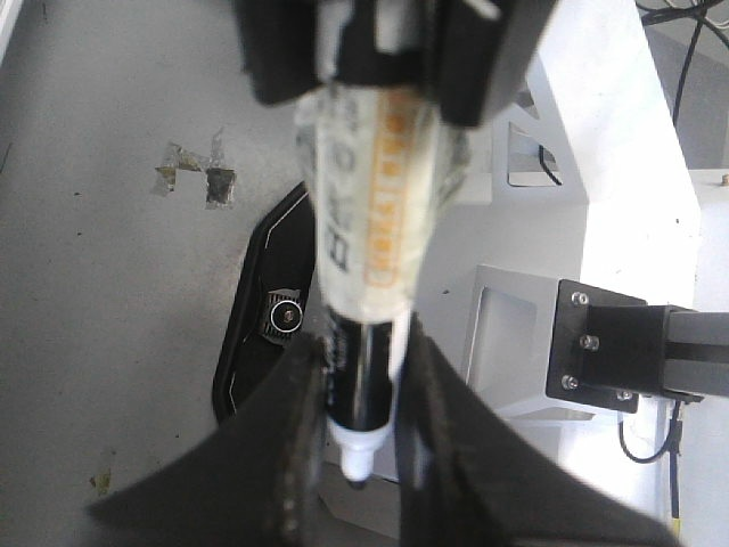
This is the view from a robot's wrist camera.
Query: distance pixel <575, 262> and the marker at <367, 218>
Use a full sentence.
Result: In the real scene, pixel <575, 262> and the marker at <367, 218> are separated by 433 mm, point to point.
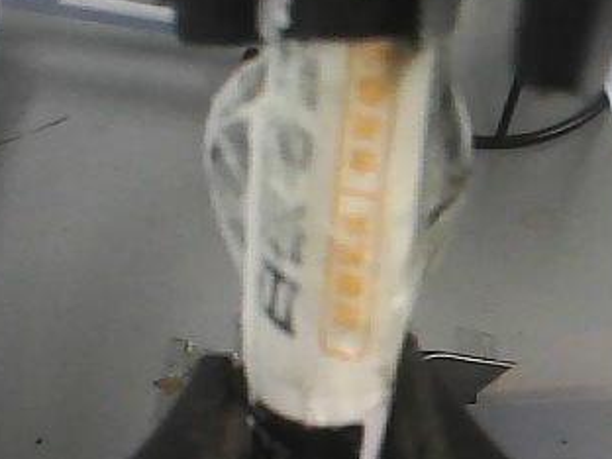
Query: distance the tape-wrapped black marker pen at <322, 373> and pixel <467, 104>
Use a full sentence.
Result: In the real scene, the tape-wrapped black marker pen at <322, 373> and pixel <467, 104> are separated by 1192 mm, point to point.
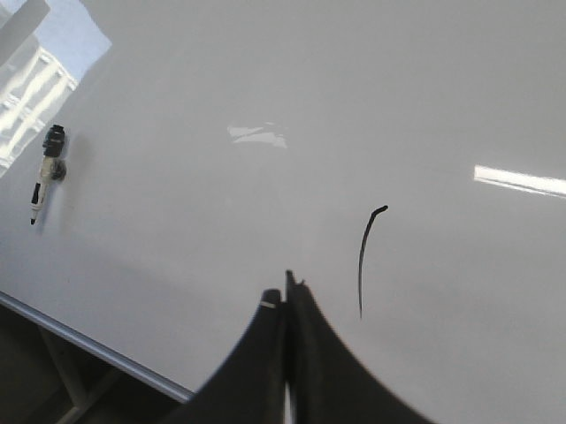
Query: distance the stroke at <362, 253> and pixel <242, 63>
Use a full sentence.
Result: In the real scene, the stroke at <362, 253> and pixel <242, 63> are separated by 242 mm, point to point.
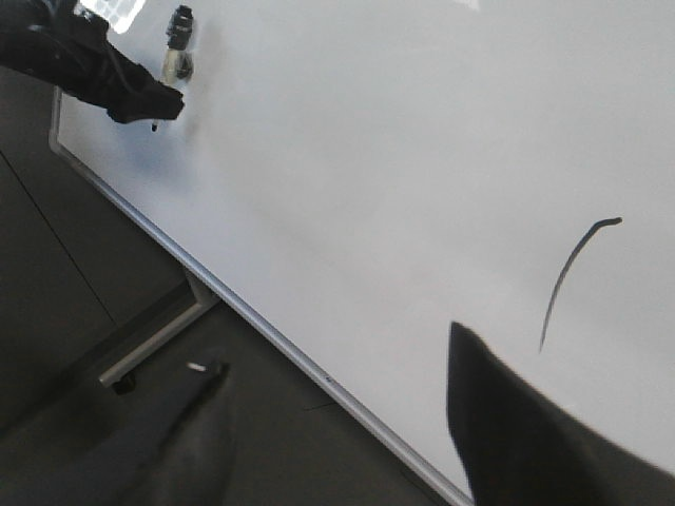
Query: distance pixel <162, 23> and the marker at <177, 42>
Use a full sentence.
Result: In the real scene, pixel <162, 23> and the marker at <177, 42> are separated by 62 mm, point to point.
